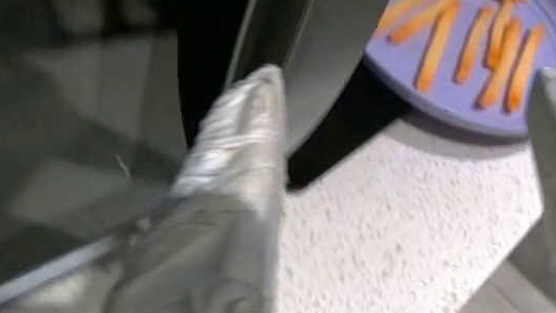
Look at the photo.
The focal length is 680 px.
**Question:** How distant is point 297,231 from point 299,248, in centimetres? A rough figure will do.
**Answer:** 1 centimeter

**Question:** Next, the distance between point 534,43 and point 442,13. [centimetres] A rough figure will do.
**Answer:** 7 centimeters

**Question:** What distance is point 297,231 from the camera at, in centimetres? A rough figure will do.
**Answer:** 34 centimeters

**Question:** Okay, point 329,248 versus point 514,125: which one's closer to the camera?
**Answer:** Point 329,248

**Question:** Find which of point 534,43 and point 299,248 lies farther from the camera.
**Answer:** Point 534,43

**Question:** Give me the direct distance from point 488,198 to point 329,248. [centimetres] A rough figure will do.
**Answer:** 11 centimeters

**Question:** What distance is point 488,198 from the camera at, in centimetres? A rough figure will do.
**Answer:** 38 centimeters

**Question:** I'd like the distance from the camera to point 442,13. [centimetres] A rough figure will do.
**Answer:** 44 centimeters

